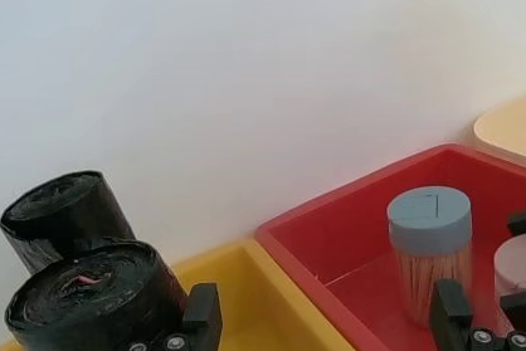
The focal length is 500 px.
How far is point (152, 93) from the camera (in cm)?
30.0
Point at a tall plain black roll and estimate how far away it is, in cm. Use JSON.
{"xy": [59, 219], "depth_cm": 21.7}
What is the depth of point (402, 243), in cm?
31.1
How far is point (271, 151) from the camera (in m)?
0.342
